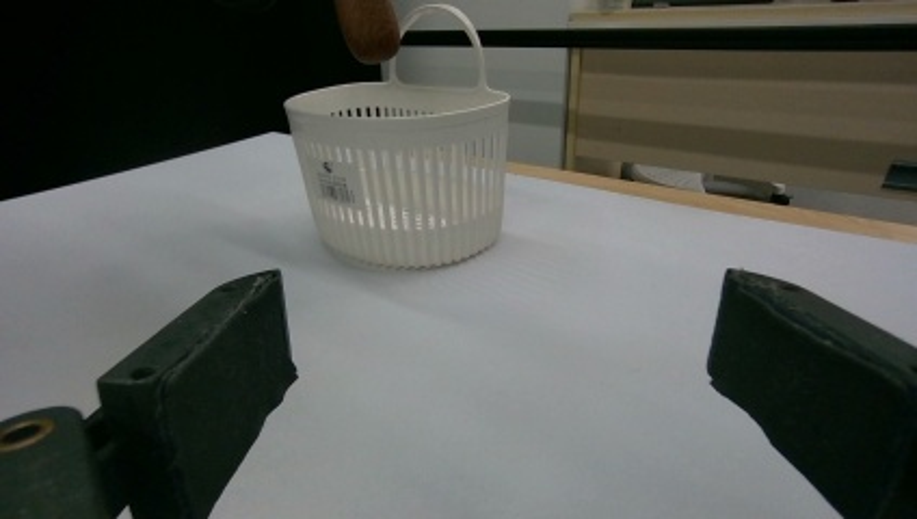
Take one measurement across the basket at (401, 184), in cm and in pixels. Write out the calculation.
Real size ≈ 13.6 cm
Edge pixels: (302, 168), (508, 116)
Size in pixels = √((508 - 302)² + (168 - 116)²) = 212 px
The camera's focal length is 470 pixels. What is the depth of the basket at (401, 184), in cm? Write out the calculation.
Depth = focal length × real size / size in pixels = 470 × 13.6 / 212 = 30.2 cm
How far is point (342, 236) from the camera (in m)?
0.31
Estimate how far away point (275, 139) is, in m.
0.65
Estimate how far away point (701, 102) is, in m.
1.26
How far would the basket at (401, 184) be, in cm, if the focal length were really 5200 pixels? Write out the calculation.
Depth = focal length × real size / size in pixels = 5200 × 13.6 / 212 = 333.6 cm
